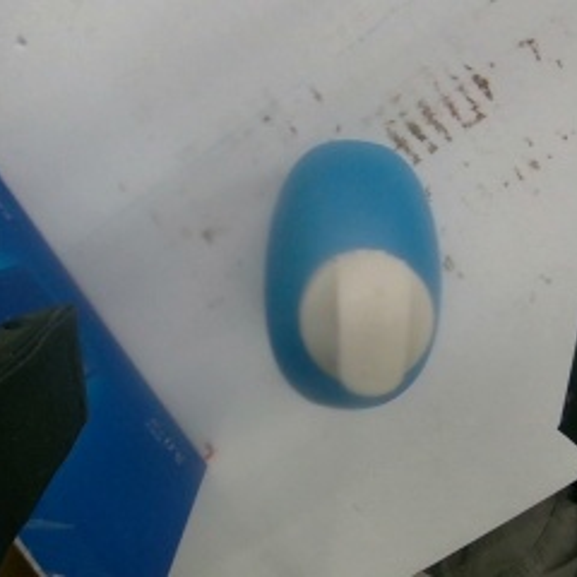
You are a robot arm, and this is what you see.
- Ignore everything else; how wide is the white cap near (x=369, y=323)? No need to be exact. Spell it out.
- Thirty-two millimetres
- distance from camera to the white cap near (x=369, y=323)? No need to be exact. Spell it out.
- One hundred twenty-one millimetres
